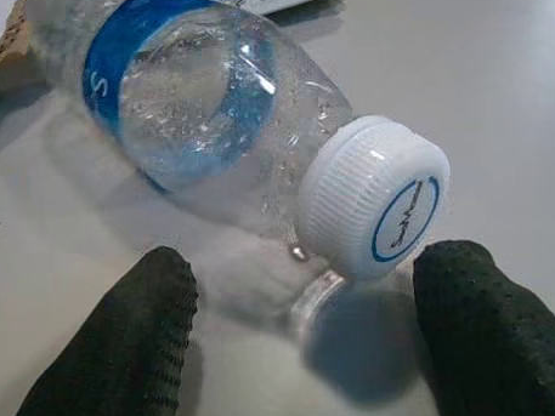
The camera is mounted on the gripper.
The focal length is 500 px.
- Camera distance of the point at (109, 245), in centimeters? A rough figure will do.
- approx. 13 centimeters
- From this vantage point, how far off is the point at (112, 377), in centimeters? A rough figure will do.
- approx. 6 centimeters
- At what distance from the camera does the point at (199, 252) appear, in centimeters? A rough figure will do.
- approx. 13 centimeters
